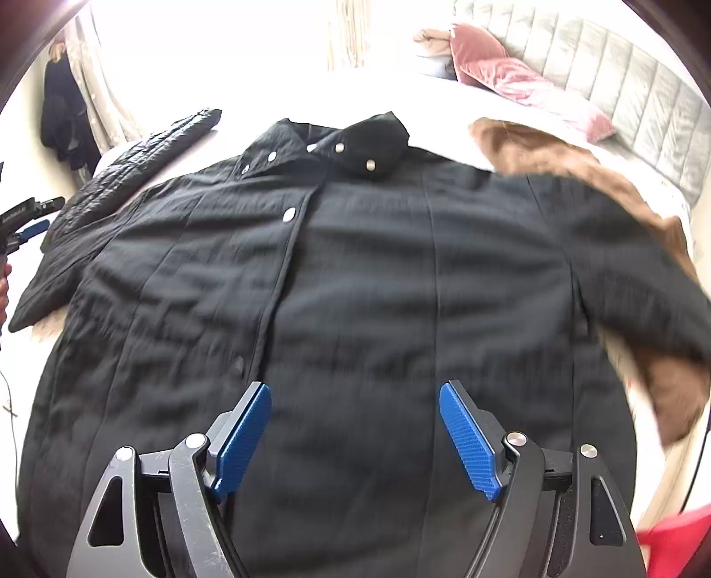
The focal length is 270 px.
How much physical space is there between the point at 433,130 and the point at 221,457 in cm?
58.9

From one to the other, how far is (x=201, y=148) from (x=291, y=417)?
26.15 inches

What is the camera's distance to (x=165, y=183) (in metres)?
0.312

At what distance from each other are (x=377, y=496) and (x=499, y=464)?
0.102 m

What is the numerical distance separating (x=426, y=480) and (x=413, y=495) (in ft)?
0.041

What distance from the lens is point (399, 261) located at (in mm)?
222

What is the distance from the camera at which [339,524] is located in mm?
126

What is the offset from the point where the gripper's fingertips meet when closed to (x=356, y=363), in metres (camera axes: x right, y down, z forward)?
(-0.001, -0.002, 0.055)

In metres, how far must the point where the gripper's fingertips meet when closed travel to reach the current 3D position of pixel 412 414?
0.057

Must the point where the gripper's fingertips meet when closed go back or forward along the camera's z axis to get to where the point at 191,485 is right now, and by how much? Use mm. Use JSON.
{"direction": "back", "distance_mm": 79}

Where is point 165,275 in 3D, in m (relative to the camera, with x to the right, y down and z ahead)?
(-0.195, -0.037, 0.229)

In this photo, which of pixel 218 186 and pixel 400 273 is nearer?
pixel 400 273

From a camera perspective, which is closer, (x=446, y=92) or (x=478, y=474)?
(x=478, y=474)

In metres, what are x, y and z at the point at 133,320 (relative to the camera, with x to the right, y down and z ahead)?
(-0.218, 0.008, 0.203)

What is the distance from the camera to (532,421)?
0.151m

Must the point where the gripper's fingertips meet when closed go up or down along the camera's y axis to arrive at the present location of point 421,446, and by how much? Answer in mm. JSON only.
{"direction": "down", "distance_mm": 47}

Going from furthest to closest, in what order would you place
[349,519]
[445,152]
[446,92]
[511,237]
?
1. [446,92]
2. [445,152]
3. [511,237]
4. [349,519]

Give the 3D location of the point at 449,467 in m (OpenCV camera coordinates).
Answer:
(0.058, 0.096, 0.144)

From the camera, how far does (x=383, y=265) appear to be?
0.221m

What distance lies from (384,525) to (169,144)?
2.541 ft

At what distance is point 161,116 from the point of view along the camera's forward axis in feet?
3.319

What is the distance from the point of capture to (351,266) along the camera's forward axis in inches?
8.81

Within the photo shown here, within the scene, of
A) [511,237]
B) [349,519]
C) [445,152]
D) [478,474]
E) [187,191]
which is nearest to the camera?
[478,474]

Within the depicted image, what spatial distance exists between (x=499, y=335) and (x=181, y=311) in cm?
26.3

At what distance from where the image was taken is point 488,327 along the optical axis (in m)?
0.187

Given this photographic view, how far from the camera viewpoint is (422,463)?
14.6 cm

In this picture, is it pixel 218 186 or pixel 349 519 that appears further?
pixel 218 186
